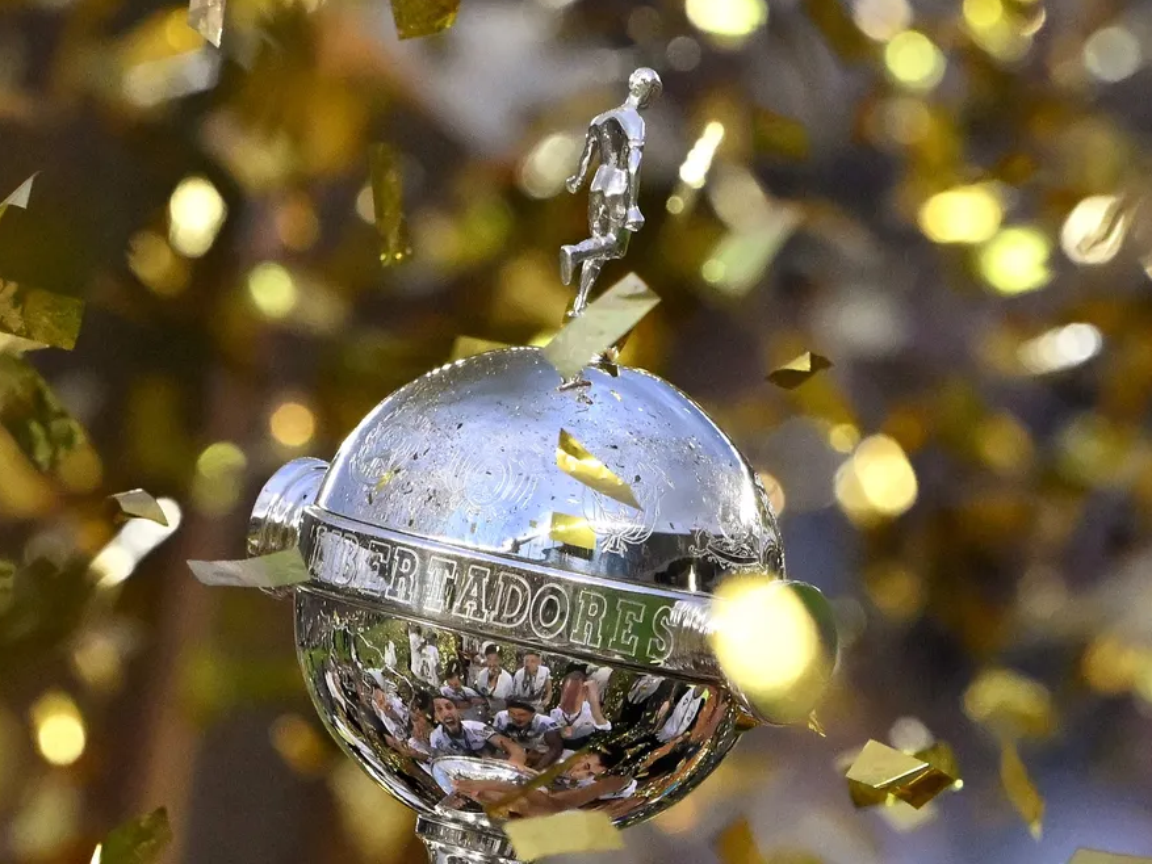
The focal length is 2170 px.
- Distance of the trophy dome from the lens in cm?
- 110.2 centimeters
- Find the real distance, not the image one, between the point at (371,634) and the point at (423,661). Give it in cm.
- 3.5 centimeters
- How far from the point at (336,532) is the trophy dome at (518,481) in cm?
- 10.5 centimeters
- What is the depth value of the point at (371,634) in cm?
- 112.2 centimeters
